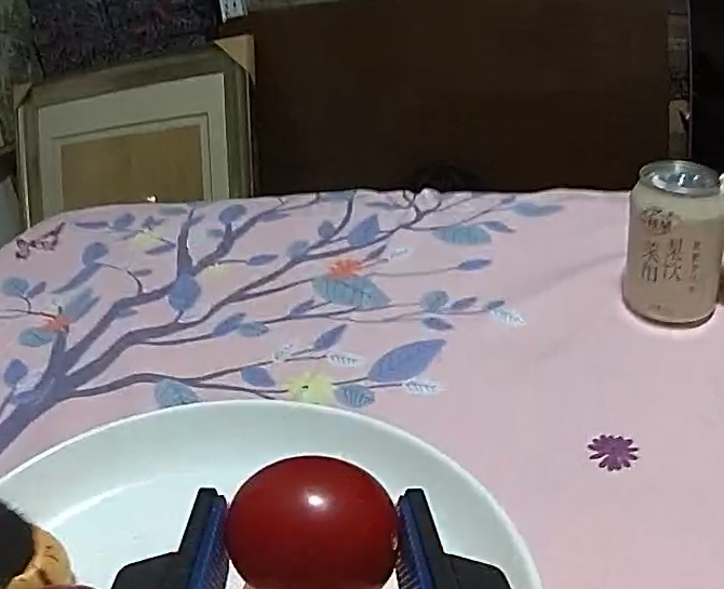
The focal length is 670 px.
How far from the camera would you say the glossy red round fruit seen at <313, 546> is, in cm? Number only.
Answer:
10.5
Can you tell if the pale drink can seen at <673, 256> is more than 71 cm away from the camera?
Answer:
no
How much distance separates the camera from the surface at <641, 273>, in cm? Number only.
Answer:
39.5
